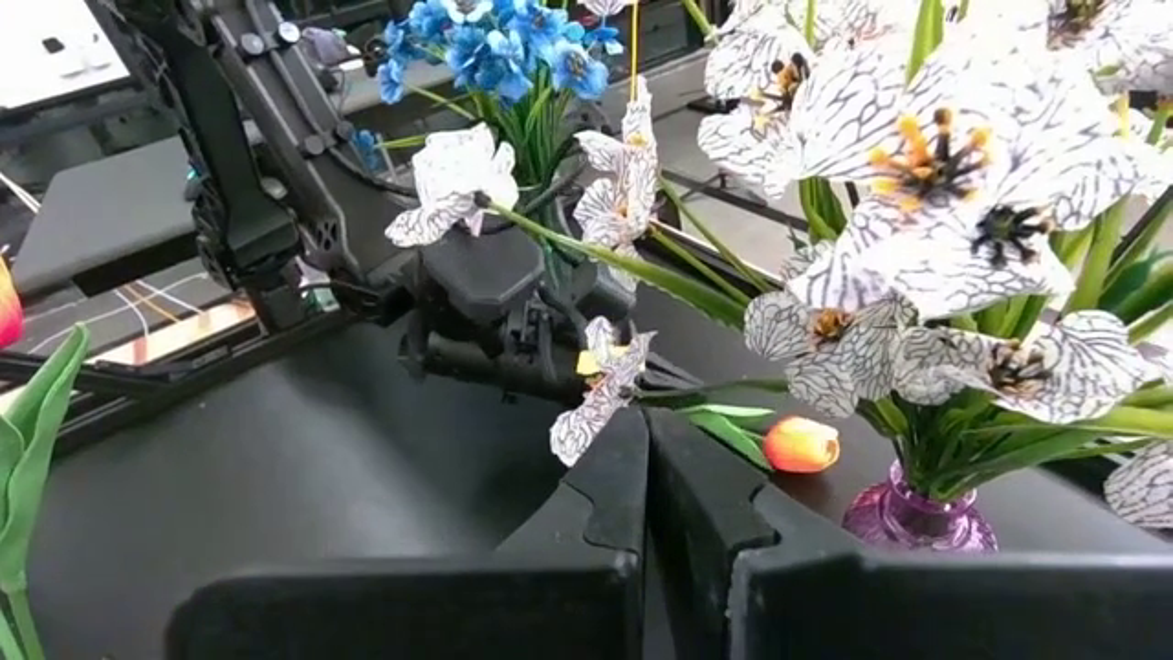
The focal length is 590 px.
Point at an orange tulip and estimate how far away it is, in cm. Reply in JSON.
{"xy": [800, 448], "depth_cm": 38.2}
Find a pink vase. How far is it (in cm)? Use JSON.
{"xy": [893, 519], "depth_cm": 23.2}
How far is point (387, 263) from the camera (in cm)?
39.0
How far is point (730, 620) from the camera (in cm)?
6.0
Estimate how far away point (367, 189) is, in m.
0.387
